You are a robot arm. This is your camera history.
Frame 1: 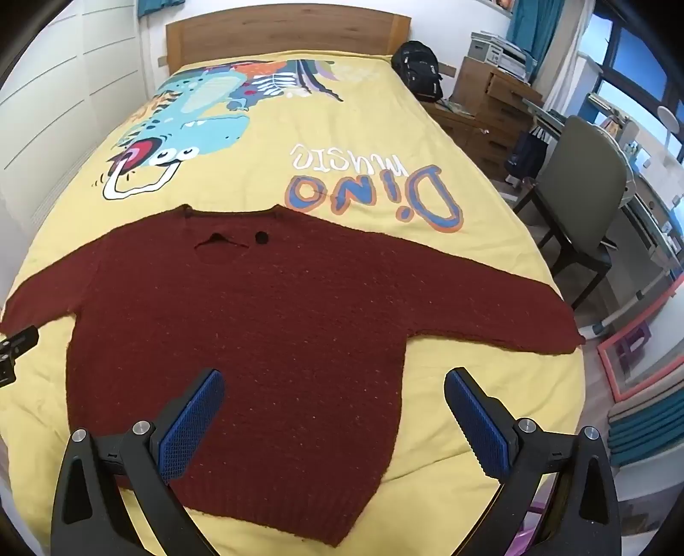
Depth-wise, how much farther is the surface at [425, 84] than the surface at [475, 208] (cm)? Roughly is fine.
Looks like 66 centimeters.
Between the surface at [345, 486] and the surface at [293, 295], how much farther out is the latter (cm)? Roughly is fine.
by 12 centimeters
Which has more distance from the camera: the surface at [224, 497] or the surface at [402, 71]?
My answer is the surface at [402, 71].
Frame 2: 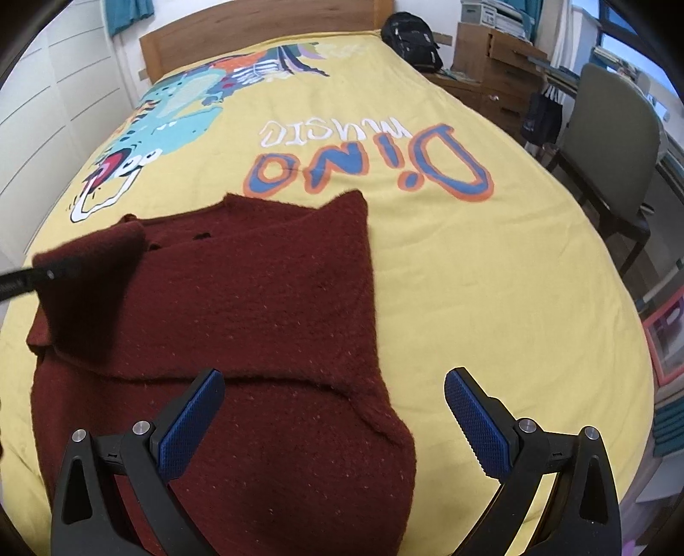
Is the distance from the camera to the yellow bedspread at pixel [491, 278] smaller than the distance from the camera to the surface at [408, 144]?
Yes.
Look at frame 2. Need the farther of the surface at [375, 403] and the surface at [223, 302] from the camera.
The surface at [223, 302] lies farther out.
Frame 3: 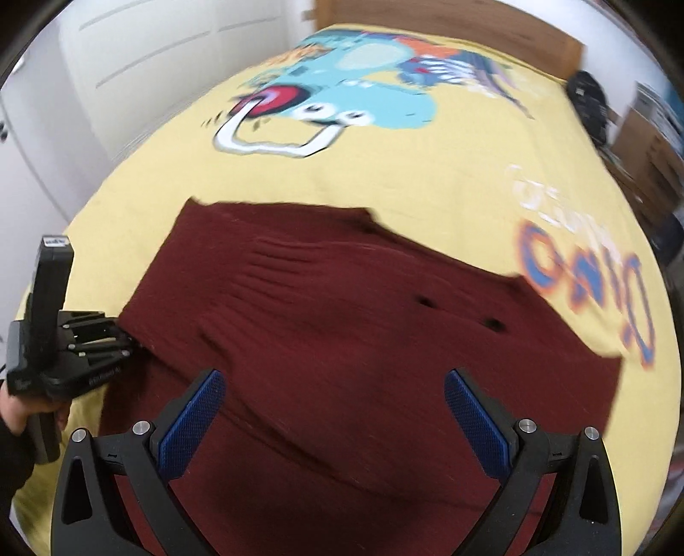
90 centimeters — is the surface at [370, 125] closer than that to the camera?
Yes.
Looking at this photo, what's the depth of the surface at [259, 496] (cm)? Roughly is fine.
Maybe 14 centimeters.
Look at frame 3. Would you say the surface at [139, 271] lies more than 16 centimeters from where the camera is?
Yes.
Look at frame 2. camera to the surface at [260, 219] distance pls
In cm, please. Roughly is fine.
Roughly 27 centimeters from the viewpoint.
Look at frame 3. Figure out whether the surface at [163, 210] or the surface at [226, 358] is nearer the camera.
That would be the surface at [226, 358].
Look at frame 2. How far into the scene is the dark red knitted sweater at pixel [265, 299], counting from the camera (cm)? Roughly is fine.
21 centimeters.
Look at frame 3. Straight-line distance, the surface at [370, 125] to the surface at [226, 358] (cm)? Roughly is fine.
Roughly 41 centimeters in a straight line.
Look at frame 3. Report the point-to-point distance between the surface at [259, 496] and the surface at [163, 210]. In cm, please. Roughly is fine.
Best guess: 36 centimeters.
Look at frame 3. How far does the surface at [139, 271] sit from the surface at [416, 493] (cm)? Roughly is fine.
About 36 centimeters, straight-line.
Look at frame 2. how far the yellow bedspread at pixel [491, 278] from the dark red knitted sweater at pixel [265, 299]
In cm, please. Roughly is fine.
roughly 22 centimeters
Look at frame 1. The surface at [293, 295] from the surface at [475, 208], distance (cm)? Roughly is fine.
Approximately 45 centimeters.
